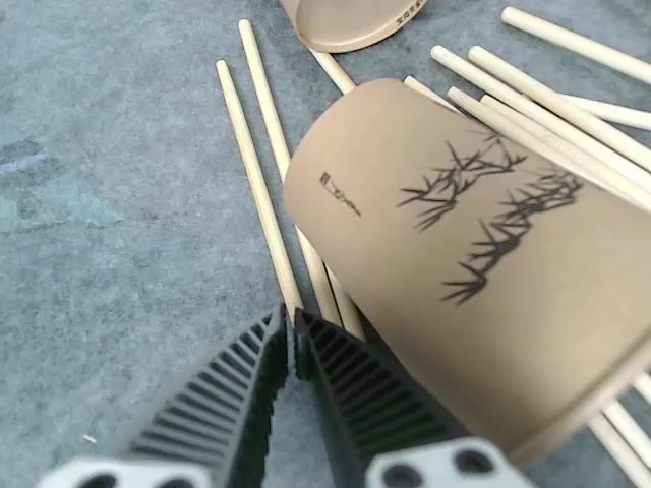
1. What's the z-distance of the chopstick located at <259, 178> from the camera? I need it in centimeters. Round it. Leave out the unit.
17
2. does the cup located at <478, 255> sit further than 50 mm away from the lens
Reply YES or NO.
YES.
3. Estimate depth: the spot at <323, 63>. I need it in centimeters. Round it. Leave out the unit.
19
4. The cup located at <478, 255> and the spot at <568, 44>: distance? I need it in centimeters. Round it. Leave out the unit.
13
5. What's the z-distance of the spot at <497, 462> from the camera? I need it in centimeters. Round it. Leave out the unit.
7
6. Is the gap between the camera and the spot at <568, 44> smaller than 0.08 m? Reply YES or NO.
NO.
